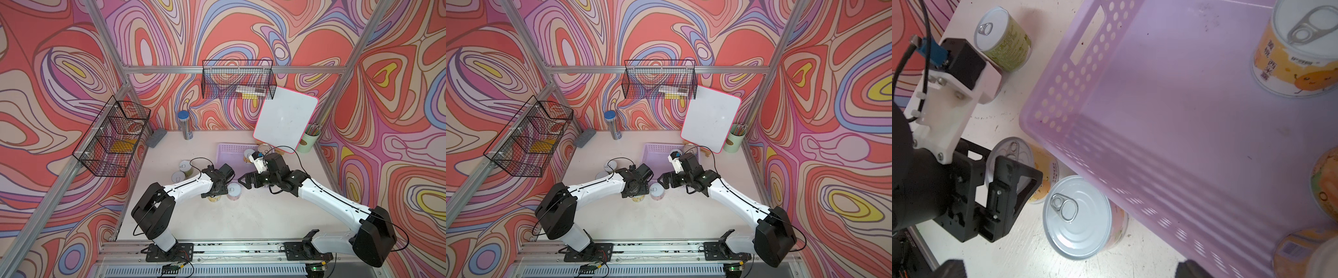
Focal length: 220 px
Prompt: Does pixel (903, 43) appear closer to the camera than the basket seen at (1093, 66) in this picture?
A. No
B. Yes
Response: A

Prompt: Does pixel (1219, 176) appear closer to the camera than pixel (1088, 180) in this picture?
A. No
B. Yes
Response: A

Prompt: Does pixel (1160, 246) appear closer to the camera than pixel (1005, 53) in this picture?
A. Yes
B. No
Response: A

